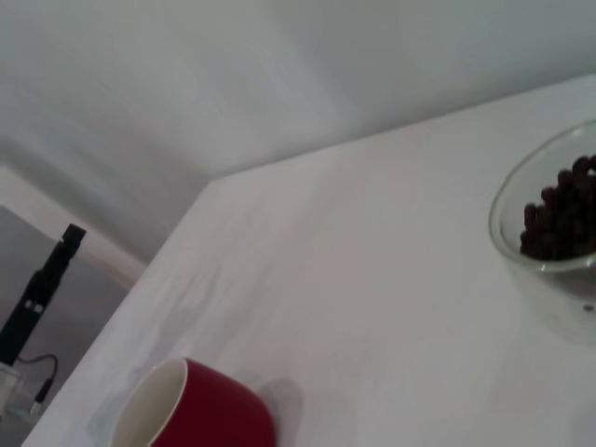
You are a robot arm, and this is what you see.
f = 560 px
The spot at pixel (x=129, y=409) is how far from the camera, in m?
Somewhere near 0.406 meters.
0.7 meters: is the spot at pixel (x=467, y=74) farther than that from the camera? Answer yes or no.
No.
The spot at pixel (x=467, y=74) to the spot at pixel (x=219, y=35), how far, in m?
My estimate is 0.277 meters.
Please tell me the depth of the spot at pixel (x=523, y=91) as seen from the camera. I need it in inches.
Somewhere near 18.2 inches.
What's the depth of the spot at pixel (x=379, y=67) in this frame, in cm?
It's 53.1 centimeters away.
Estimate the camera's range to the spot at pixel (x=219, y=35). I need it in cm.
It's roughly 61.5 centimeters from the lens.
